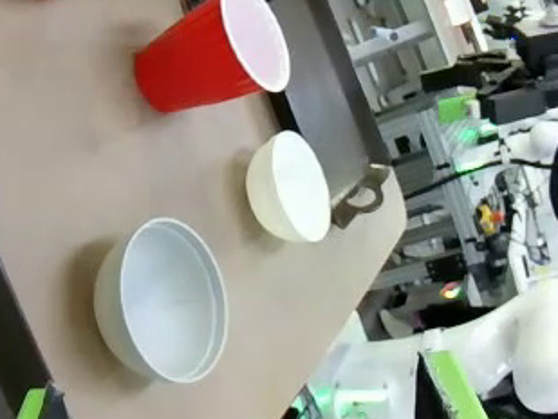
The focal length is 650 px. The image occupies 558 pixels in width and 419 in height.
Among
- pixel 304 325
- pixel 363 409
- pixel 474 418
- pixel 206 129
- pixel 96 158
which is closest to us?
pixel 474 418

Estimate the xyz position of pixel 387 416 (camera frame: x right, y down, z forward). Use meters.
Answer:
(0.185, 0.348, 1.053)

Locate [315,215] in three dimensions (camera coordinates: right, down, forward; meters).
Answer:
(0.038, 0.007, 0.686)

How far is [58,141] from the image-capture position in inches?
17.02

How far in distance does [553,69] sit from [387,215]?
52.7 cm

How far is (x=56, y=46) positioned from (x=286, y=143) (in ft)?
0.91

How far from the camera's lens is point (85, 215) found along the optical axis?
1.456 ft

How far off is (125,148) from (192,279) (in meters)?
0.12

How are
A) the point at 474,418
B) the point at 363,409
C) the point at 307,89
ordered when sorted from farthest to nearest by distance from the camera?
the point at 363,409 > the point at 307,89 > the point at 474,418

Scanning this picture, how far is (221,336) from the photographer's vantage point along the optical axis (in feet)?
1.66

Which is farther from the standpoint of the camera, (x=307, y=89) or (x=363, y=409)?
(x=363, y=409)

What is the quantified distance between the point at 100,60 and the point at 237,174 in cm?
21.0

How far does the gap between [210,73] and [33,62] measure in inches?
5.36

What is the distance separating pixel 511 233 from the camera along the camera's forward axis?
3251 millimetres

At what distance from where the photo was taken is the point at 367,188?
0.97m

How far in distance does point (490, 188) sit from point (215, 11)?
2.96m

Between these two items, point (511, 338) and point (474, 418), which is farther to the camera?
point (511, 338)

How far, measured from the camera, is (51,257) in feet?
1.33

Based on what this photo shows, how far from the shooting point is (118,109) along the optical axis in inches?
19.63

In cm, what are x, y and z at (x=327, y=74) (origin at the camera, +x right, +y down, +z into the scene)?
(7.4, -19.8, 94.7)

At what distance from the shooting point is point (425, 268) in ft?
11.52

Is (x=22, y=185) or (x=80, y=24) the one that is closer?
(x=22, y=185)

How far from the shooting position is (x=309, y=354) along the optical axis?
720mm
